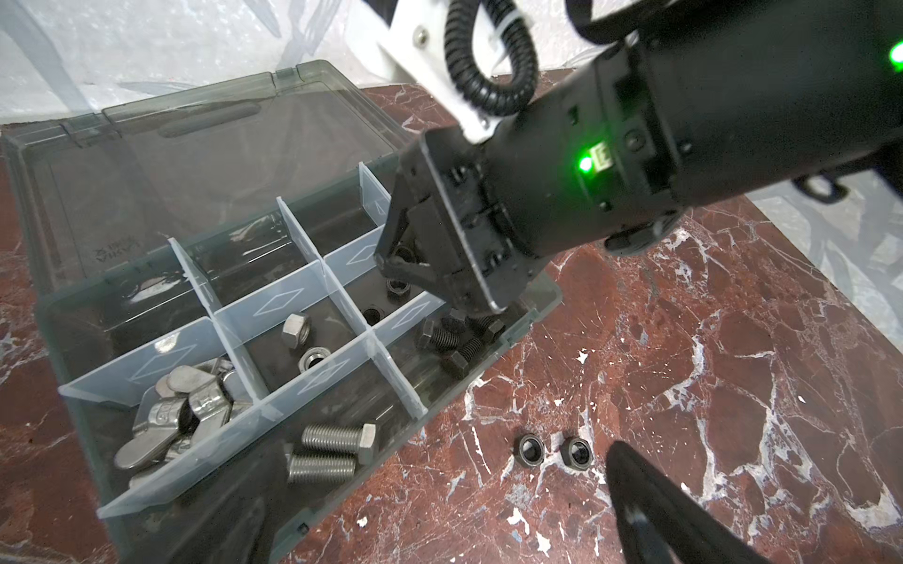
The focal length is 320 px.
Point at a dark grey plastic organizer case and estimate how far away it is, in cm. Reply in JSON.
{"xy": [202, 298], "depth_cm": 19.7}
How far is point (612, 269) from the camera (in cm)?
35.5
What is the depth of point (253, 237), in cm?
25.9
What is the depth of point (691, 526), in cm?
6.4
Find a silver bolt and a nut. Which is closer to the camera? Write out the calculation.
Silver bolt: at (321, 437), depth ~ 21.1 cm
Nut: at (575, 449), depth ~ 25.4 cm
Depths: 21.1 < 25.4
Closer: silver bolt
